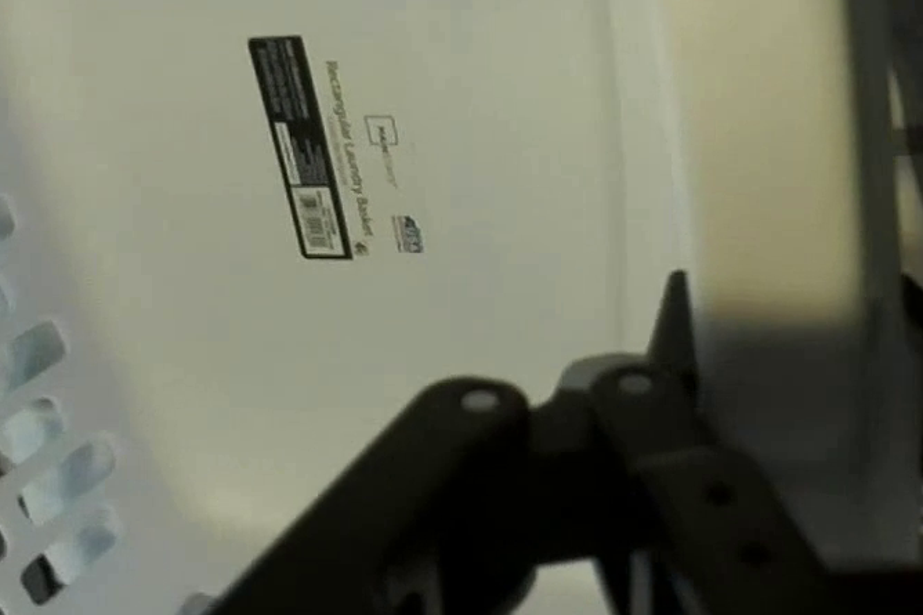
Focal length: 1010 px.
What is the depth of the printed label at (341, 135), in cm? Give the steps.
Actual size ≈ 9.0 cm
Edge pixels: (322, 57), (371, 255)
Size in the image = √((371 − 322)² + (255 − 57)²) = 204 px
Distance from the camera = focal length × actual size ÷ size in the image = 1010 × 9.0 ÷ 204 = 44.6 cm
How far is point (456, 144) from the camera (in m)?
0.410
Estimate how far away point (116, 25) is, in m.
0.455
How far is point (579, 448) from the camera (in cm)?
12.0
